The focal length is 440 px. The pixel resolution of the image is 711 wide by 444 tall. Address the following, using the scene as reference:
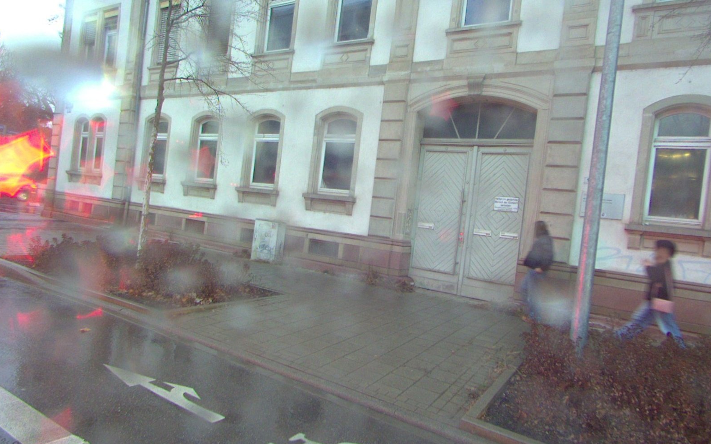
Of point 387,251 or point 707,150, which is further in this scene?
point 387,251

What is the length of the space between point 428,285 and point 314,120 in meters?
4.87

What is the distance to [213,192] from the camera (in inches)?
513

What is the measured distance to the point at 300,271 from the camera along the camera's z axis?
1054 cm

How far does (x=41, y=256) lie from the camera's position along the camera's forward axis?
7.82 meters

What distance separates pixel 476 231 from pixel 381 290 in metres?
2.33

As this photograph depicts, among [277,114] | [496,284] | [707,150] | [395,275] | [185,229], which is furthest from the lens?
[185,229]

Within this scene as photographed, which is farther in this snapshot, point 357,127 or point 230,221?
point 230,221

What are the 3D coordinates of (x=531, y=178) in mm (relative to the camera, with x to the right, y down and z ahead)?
(3516, -833, 8927)

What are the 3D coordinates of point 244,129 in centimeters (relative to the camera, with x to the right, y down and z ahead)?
(-314, -253, 1256)

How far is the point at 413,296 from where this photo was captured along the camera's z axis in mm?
8950

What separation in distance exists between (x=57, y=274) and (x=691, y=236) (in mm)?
10448

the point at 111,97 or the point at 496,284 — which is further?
the point at 111,97

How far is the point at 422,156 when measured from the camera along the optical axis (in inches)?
402

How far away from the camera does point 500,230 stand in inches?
363

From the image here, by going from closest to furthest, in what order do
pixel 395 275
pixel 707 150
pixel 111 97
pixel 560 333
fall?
pixel 560 333 < pixel 707 150 < pixel 395 275 < pixel 111 97

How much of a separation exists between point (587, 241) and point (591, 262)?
1.17 ft

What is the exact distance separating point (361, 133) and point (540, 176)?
4.11 meters

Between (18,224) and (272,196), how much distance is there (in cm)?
934

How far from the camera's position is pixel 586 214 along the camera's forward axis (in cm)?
804

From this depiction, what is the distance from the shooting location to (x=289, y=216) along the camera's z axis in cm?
1154

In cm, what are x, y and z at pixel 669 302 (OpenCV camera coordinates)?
(426, 106, 608)

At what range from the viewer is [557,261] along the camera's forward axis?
7273 mm
